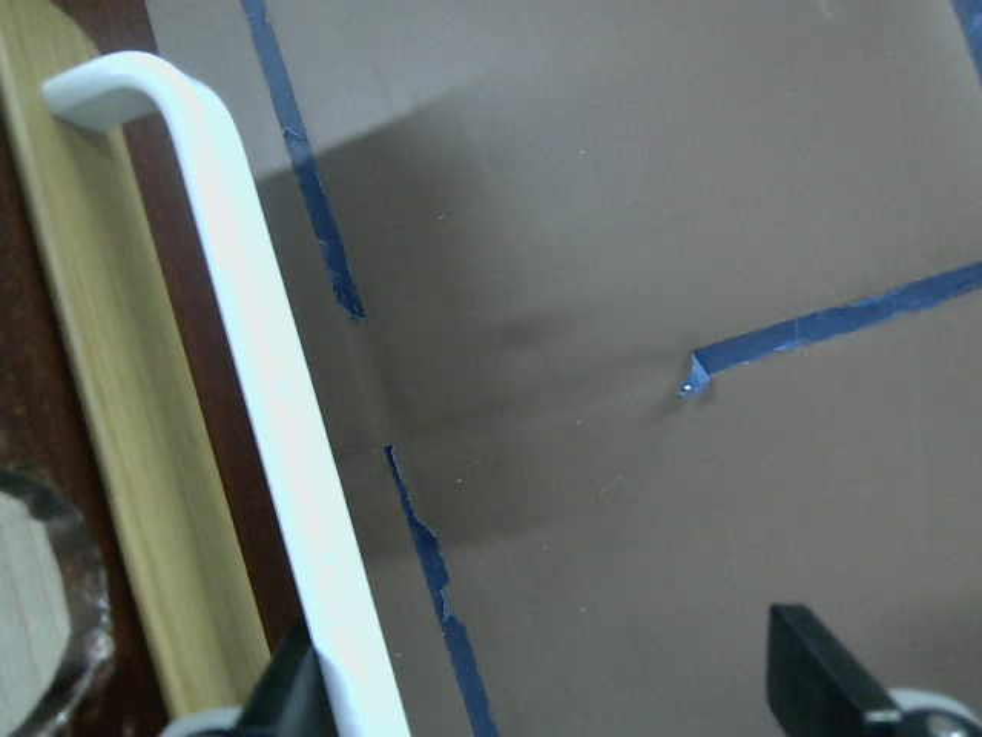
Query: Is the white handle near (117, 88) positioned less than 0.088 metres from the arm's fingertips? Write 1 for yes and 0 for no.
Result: 0
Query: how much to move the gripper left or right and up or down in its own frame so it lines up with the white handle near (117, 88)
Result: left by 0.095 metres; up by 0.121 metres
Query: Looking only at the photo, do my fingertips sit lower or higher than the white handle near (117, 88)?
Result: lower
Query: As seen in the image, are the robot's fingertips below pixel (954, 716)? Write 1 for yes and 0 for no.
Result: 0
